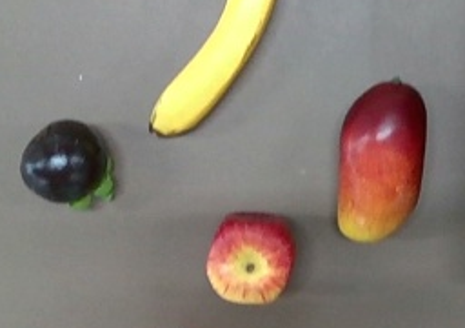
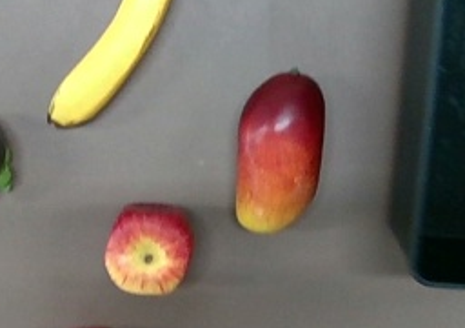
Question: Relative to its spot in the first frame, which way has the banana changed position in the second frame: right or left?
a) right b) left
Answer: b) left

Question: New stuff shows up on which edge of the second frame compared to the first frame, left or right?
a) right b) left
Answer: a) right

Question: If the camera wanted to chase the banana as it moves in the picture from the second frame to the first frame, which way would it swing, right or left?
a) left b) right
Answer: b) right

